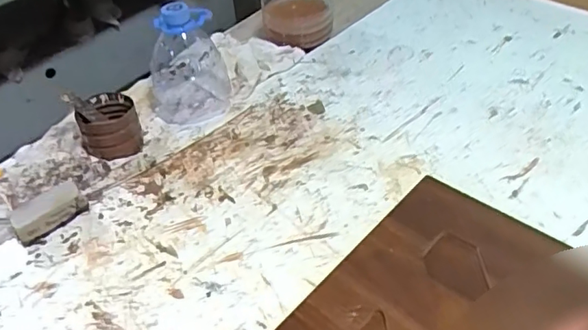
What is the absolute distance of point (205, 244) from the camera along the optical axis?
1.681ft

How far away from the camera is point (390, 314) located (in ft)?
1.20

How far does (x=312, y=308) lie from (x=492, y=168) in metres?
0.29

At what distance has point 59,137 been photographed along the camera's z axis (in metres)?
0.66

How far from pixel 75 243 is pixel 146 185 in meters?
0.10

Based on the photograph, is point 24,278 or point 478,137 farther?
point 478,137

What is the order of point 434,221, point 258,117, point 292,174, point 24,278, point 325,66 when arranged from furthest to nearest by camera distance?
point 325,66
point 258,117
point 292,174
point 24,278
point 434,221

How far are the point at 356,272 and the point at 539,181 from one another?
0.27m

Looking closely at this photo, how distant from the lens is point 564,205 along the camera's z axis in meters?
0.52

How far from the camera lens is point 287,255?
1.623 ft

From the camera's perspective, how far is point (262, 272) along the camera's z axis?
0.48m

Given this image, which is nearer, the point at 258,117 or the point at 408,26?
the point at 258,117

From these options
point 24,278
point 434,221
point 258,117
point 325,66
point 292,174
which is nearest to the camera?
point 434,221

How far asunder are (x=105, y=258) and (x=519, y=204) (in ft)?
1.34

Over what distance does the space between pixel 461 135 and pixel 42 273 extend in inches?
18.06

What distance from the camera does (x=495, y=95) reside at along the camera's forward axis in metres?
0.64

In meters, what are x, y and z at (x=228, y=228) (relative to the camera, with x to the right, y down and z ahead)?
(-0.065, 0.063, 0.524)

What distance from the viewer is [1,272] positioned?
511 mm

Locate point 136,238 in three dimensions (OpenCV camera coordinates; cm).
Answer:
(-15.6, 7.3, 52.2)

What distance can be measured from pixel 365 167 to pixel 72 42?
1.65 metres

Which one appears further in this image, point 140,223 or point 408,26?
point 408,26

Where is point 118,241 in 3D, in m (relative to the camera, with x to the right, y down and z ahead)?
(-0.173, 0.075, 0.521)

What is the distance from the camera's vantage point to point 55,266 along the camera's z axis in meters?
0.50
